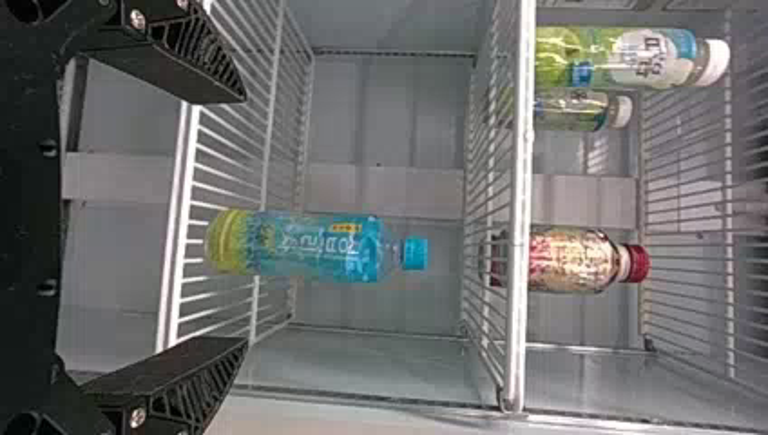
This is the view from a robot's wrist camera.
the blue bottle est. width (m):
0.057
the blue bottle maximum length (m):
0.209
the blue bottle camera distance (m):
0.359
